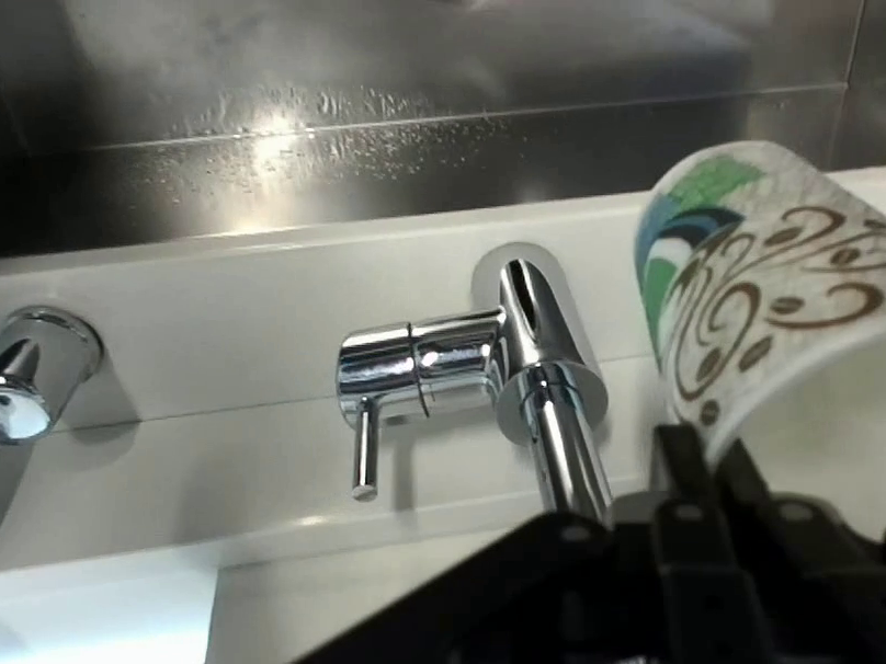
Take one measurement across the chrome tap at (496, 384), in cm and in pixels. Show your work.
Actual size ~ 12.3 cm
Endpoints: (338, 388), (602, 382)
Size in pixels = sqrt((602 - 338)**2 + (388 - 382)**2) = 264 px
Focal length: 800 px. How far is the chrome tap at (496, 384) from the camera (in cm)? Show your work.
Distance from the camera = focal length * actual size / size in pixels = 800 * 12.3 / 264 = 37.3 cm
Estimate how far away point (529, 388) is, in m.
0.368
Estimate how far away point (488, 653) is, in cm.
10.1
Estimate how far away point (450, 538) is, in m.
0.415
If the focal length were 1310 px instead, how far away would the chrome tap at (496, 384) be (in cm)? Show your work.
Distance from the camera = focal length * actual size / size in pixels = 1310 * 12.3 / 264 = 61.0 cm
